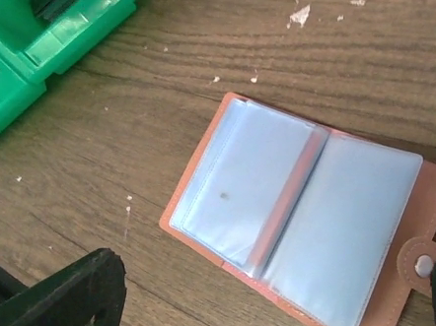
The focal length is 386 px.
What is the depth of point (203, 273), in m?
0.238
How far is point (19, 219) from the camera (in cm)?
32.7
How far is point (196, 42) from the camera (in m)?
0.316
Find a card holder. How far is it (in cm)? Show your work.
Location: (304, 215)
Endpoints: (270, 300), (352, 136)
Apparent size = sqrt((352 - 270)**2 + (300 - 136)**2) = 183 px
True size ~ 10.2 cm
Distance from the camera = focal length * true size / apparent size = 386 * 10.2 / 183 = 21.5 cm
